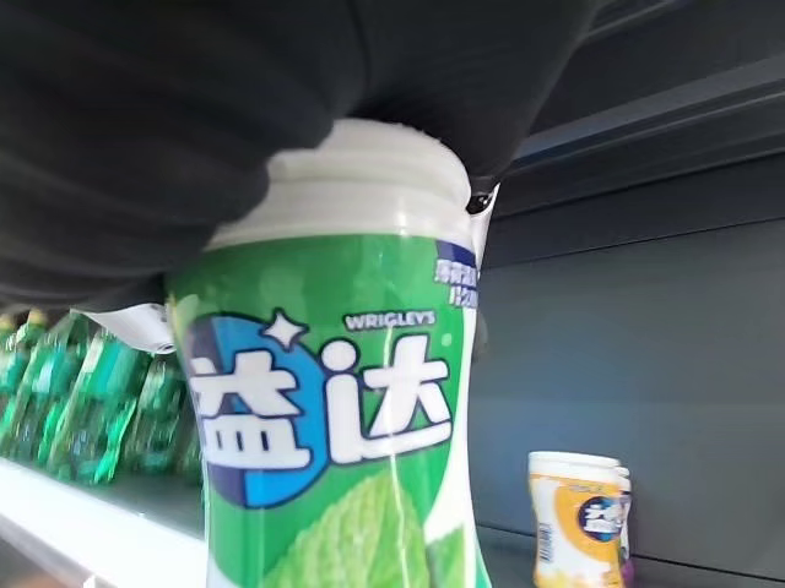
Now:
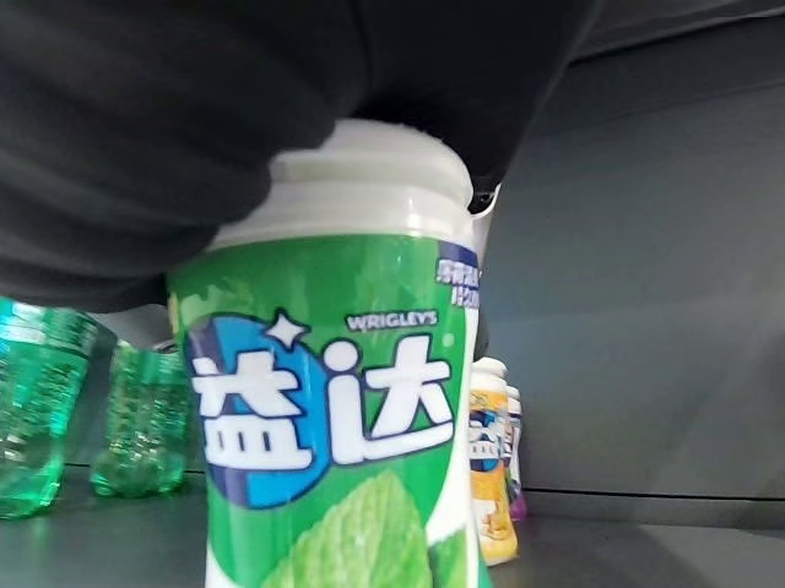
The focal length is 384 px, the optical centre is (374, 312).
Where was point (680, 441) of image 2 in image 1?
[782, 530]
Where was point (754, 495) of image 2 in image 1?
out of view
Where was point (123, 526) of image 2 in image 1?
hidden
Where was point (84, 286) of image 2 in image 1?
on the gripper
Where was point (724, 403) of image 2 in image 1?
out of view
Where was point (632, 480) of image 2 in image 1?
[734, 560]
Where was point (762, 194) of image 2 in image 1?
out of view
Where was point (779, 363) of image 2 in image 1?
out of view
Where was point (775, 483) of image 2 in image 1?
out of view
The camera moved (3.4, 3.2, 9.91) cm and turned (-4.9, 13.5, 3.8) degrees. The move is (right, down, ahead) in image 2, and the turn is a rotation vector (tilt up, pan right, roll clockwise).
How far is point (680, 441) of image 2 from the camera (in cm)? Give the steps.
Same point in image 1: (782, 530)
Lens distortion: too large to triangulate
Estimated depth ≈ 27.5 cm
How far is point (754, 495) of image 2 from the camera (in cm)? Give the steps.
Same point in image 1: out of view, so can't triangulate
Estimated depth ≈ 25.2 cm
